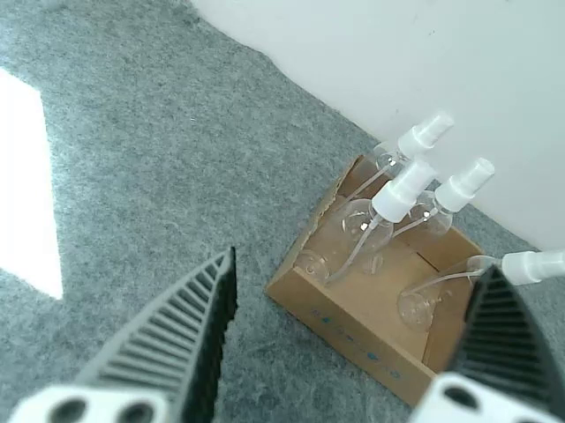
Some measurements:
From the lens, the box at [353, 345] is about 0.317 m away.
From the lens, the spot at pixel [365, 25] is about 0.431 m away.
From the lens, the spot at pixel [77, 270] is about 0.275 m away.
